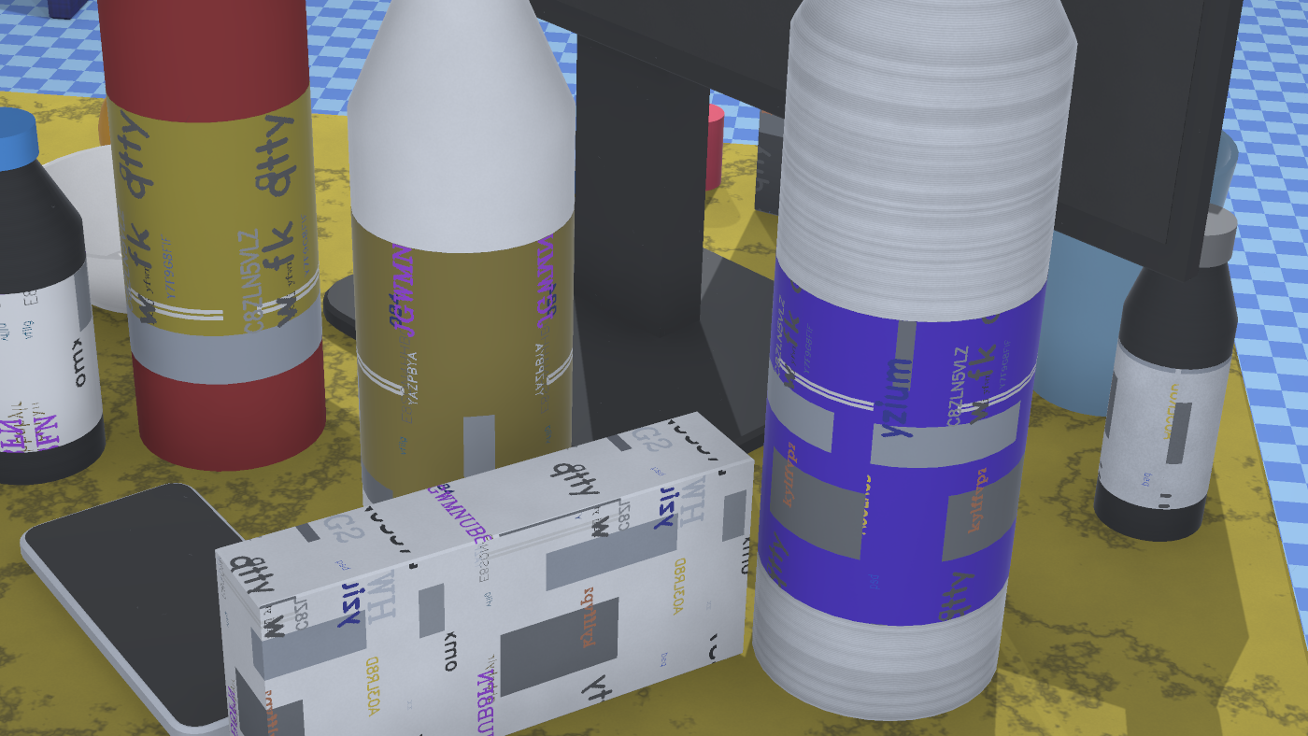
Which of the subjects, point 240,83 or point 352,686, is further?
point 240,83

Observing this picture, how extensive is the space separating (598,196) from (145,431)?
0.22m

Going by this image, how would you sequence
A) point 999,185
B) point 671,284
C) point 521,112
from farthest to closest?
point 671,284
point 521,112
point 999,185

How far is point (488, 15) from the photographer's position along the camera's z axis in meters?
0.72

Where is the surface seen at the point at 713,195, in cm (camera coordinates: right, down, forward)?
(3.0, -8.7, 113.2)

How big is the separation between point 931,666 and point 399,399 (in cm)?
20.2

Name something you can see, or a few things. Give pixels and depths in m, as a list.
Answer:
- bottle (1169, 394): 0.839 m
- box (494, 593): 0.725 m

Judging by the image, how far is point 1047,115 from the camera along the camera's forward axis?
67.6 centimetres

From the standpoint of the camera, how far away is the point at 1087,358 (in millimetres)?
938

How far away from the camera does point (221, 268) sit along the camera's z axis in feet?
2.79

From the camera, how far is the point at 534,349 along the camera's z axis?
2.512ft

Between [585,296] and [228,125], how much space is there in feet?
0.75

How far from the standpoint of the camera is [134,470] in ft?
2.94

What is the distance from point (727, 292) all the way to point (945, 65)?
0.37 m

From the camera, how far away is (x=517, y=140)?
0.72 meters

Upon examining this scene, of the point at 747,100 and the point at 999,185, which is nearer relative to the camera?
the point at 999,185

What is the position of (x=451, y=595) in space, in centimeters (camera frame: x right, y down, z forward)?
(-6.4, 7.2, 71.6)

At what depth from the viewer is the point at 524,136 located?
72.5cm
